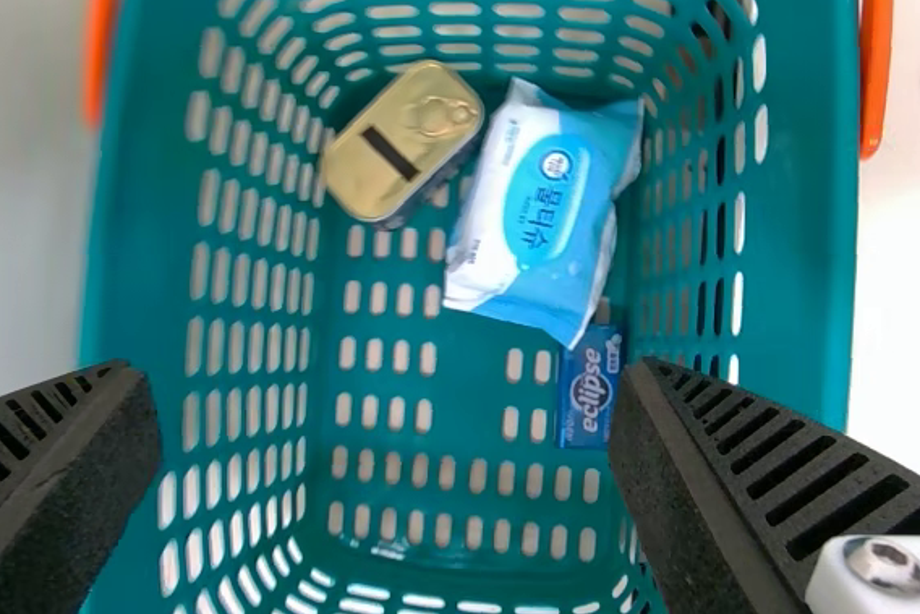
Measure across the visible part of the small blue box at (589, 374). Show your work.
Real size ≈ 7.3 cm
Opposite edges: (587, 447), (592, 324)
Size in pixels = √((592 - 587)² + (447 - 324)²) = 123 px
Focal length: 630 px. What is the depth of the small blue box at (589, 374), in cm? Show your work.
Distance from the camera = focal length · real size / size in pixels = 630 · 7.3 / 123 = 37.4 cm
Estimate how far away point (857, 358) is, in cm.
26.1
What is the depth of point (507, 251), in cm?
36.4
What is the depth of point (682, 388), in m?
0.106
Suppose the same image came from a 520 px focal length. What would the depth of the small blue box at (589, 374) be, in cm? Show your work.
Distance from the camera = focal length · real size / size in pixels = 520 · 7.3 / 123 = 30.9 cm
